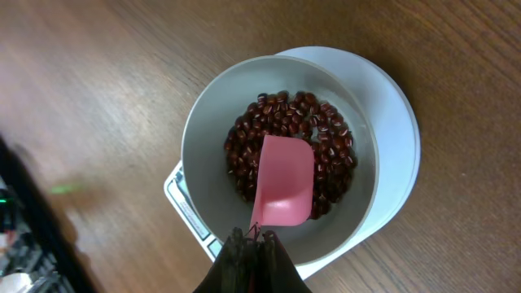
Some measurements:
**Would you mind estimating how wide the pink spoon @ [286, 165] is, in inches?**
about 0.9 in

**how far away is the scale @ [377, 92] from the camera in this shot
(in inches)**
about 6.5 in

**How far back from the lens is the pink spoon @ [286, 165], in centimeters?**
about 11.4 cm

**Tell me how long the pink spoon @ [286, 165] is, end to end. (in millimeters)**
about 38 mm

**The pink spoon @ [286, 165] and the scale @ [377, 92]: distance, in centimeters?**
about 9.1 cm

